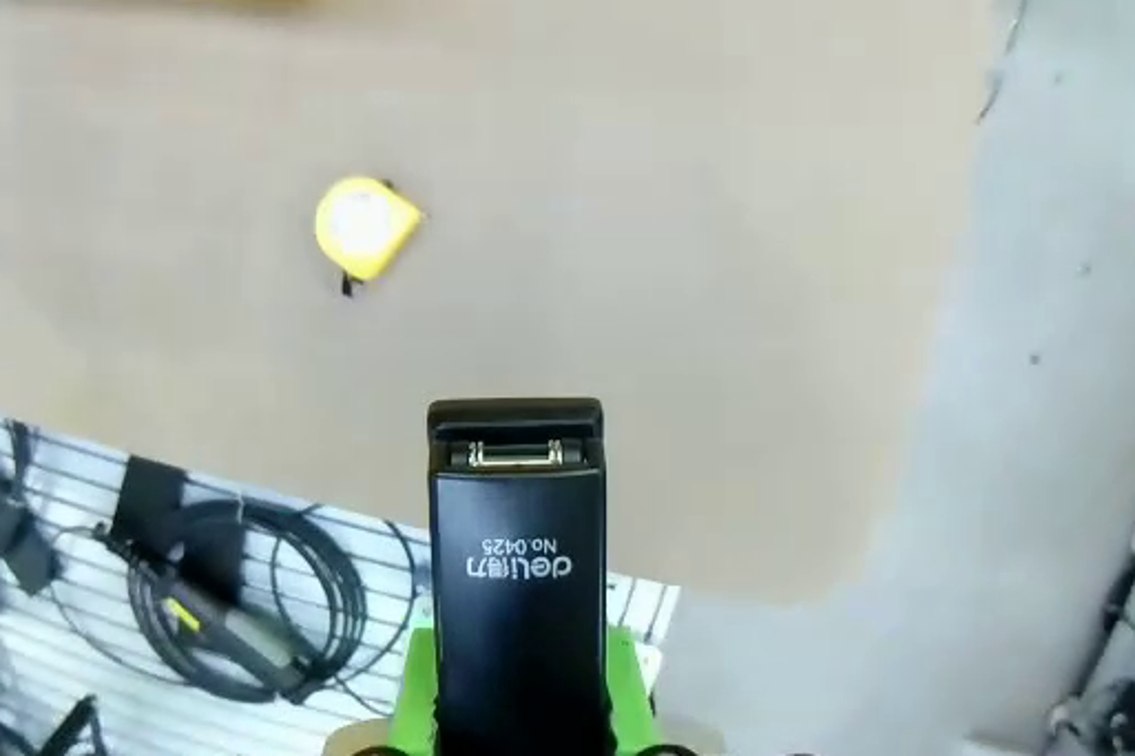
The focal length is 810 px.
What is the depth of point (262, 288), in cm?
53.3
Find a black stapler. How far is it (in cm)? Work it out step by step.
Location: (518, 564)
Edges: (436, 670), (604, 666)
Apparent size = sqrt((604 - 436)**2 + (670 - 666)**2) = 168 px
Real size ~ 2.5 cm
Distance = focal length * real size / apparent size = 810 * 2.5 / 168 = 12.1 cm
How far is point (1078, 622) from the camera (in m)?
1.561
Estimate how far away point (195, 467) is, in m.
0.565
